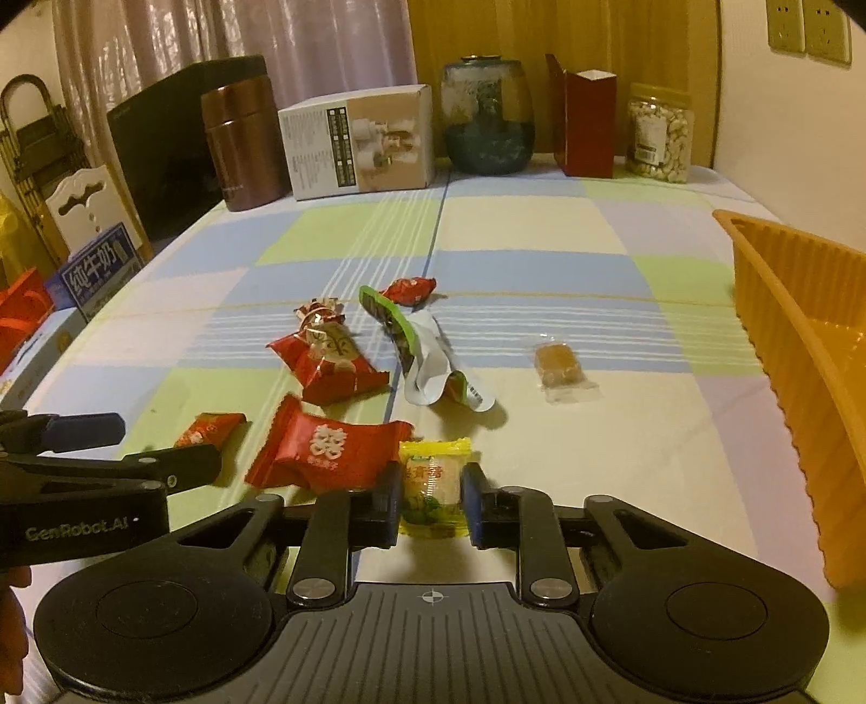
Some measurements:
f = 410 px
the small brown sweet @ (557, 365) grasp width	22 mm
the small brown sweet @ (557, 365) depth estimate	204 mm
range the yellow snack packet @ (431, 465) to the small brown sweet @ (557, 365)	99 mm
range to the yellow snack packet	139 mm
